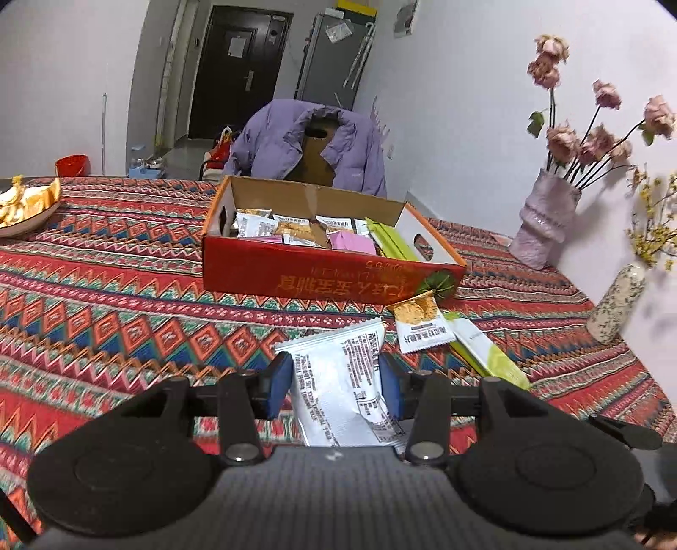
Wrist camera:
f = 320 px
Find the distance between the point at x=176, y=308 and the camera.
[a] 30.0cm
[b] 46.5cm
a
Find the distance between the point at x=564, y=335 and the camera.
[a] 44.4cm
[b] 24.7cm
a
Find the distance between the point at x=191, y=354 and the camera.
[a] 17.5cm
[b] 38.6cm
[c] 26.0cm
c
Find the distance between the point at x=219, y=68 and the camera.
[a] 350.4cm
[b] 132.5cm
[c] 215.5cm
a
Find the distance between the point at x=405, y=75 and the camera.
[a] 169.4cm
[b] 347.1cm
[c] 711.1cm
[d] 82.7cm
a
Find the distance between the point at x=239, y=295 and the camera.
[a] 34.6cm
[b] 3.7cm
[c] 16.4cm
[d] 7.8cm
a
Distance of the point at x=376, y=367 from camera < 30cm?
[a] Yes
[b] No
a
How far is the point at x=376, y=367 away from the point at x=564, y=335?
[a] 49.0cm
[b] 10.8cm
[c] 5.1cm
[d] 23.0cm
a
